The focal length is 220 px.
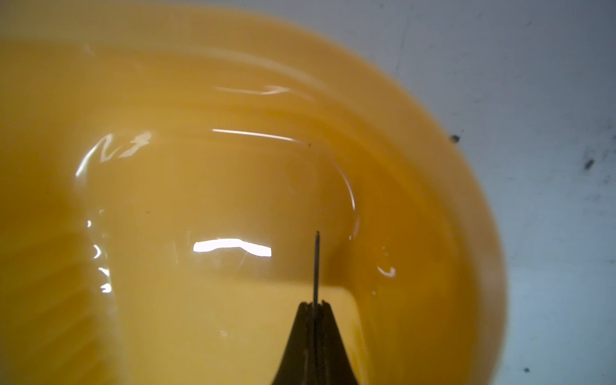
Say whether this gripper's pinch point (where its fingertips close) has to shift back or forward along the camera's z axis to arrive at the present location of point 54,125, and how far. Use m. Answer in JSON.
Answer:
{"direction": "back", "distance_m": 0.019}

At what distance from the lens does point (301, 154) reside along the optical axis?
9.0 centimetres

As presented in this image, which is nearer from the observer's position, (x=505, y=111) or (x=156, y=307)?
(x=505, y=111)

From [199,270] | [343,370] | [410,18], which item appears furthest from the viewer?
[199,270]

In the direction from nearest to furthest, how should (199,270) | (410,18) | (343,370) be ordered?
(343,370), (410,18), (199,270)

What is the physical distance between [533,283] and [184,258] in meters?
0.168

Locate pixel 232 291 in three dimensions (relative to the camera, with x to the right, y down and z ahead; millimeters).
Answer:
(-39, 47, 109)

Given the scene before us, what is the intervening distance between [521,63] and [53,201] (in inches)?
7.41

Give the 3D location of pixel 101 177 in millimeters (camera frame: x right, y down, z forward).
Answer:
(-86, -5, 89)

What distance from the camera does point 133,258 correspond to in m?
0.100

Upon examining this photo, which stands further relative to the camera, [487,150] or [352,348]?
[352,348]

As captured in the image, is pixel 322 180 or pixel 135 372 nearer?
pixel 322 180

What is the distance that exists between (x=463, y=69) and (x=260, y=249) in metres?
0.110

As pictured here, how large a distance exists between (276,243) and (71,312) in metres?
0.094

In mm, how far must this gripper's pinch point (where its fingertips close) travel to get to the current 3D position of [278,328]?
32

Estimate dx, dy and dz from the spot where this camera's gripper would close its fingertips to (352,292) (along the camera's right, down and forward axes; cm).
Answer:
(2.1, -0.4, 1.3)

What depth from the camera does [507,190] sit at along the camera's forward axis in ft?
0.311

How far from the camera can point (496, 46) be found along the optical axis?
0.082 meters

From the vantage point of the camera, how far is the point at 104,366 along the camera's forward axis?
11.2 centimetres

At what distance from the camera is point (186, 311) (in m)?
0.112

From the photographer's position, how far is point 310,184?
0.308 feet

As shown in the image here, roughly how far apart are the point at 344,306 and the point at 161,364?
10.8cm

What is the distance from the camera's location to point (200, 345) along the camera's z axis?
119mm

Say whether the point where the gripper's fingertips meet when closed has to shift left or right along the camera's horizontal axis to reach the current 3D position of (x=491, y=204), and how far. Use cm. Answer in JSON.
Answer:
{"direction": "right", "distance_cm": 8.1}

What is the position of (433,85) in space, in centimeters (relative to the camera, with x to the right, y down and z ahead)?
(4.9, -3.9, 8.6)

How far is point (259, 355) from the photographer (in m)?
0.121
